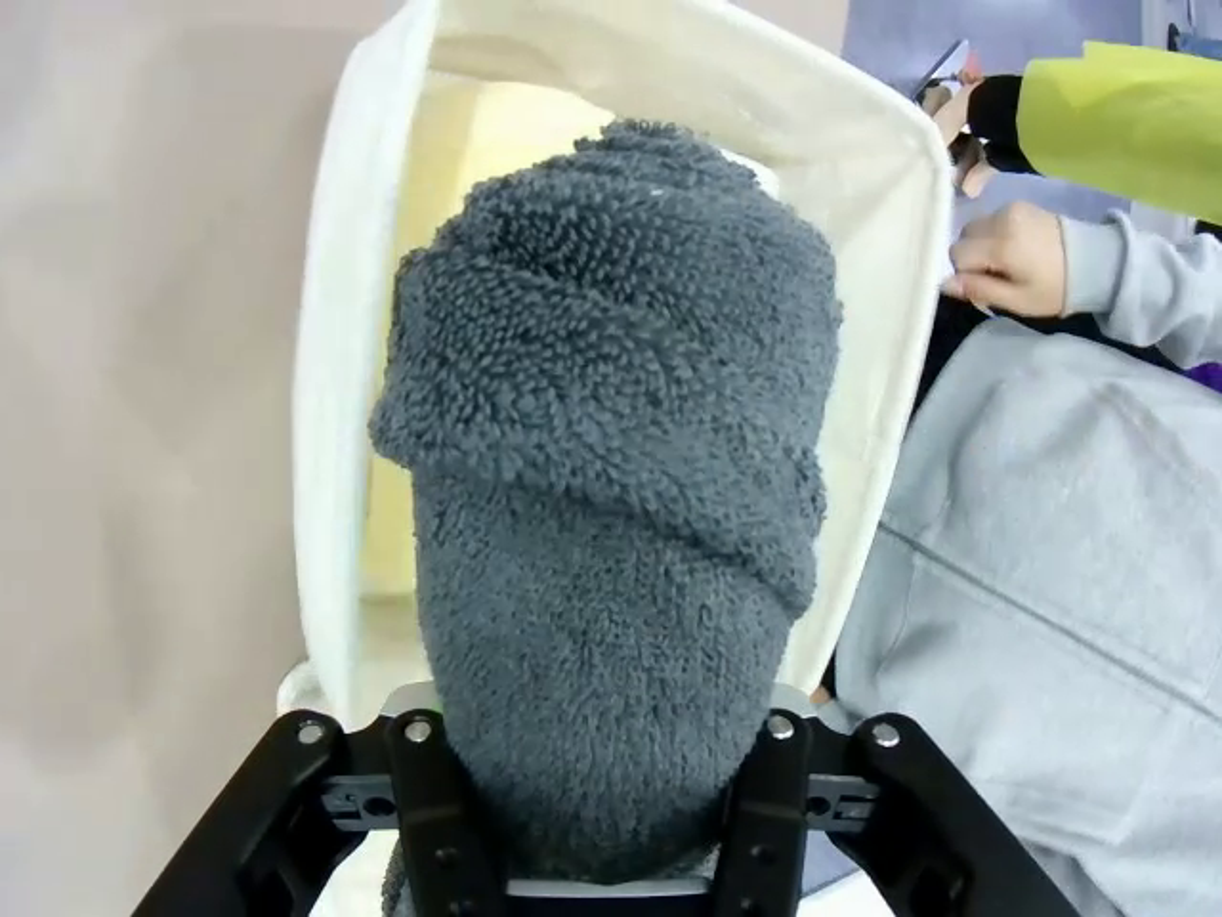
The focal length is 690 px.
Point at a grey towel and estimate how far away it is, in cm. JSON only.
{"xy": [611, 495], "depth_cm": 8.3}
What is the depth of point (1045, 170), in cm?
126.8
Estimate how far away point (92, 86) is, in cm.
19.6
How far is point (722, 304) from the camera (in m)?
0.086
